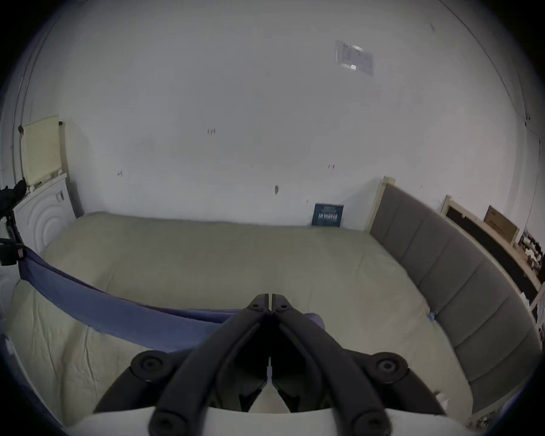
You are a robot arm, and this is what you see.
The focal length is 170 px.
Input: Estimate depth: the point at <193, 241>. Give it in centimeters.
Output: ~69.2cm.
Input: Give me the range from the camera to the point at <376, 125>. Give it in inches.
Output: ~27.8in.
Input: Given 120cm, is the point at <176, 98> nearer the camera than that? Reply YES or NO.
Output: YES.
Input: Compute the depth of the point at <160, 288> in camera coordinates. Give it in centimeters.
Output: ~44.4cm.
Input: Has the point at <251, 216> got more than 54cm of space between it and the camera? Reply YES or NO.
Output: YES.
